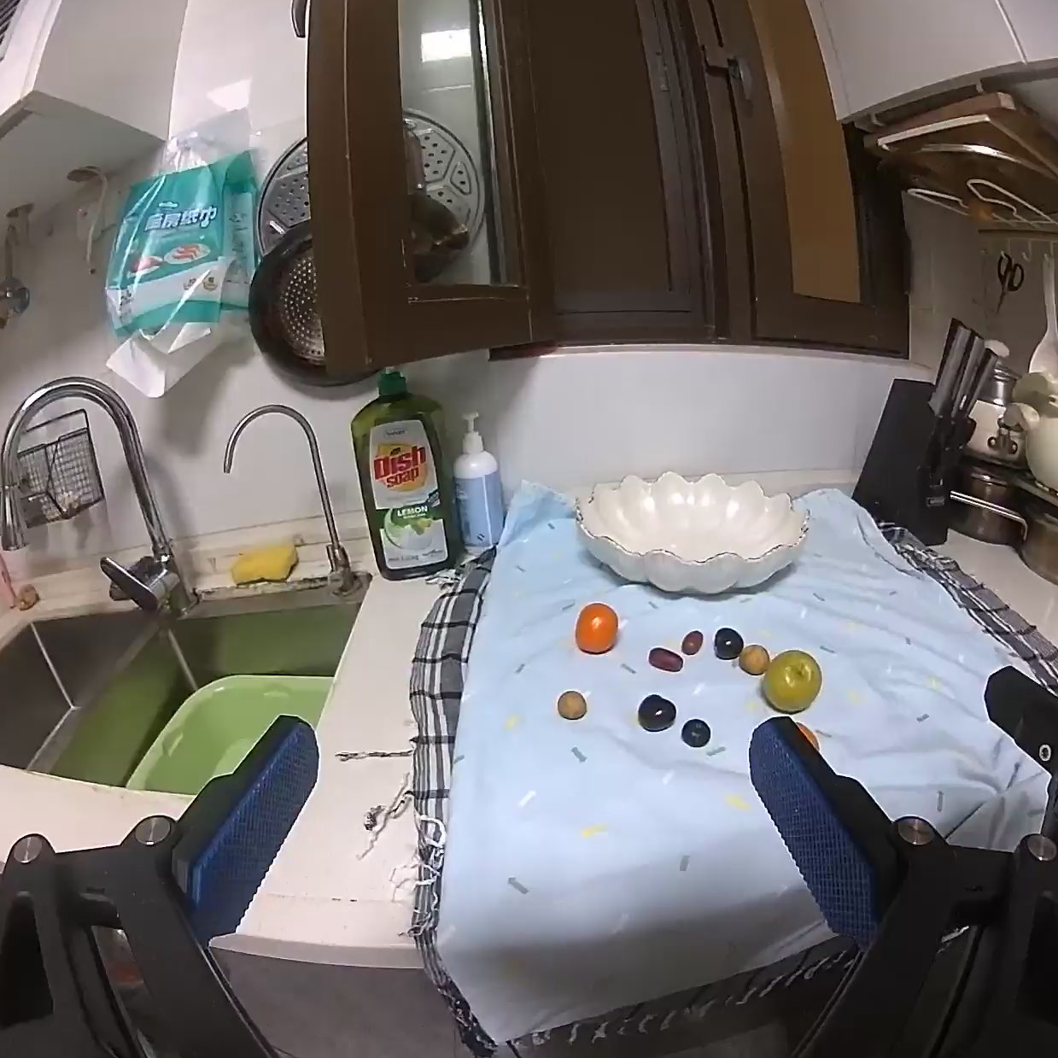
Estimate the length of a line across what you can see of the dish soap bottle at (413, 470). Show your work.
True size: about 10.6 cm
Edge pixels: (360, 479), (448, 465)
Apparent size = sqrt((448 - 360)^2 + (479 - 465)^2) = 89 px
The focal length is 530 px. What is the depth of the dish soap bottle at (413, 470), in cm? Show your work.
Depth = focal length * true size / apparent size = 530 * 10.6 / 89 = 63.1 cm
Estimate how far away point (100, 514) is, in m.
0.67
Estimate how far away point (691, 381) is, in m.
0.69
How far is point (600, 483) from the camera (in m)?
0.75
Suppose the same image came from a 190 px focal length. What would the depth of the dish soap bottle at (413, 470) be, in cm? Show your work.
Depth = focal length * true size / apparent size = 190 * 10.6 / 89 = 22.6 cm
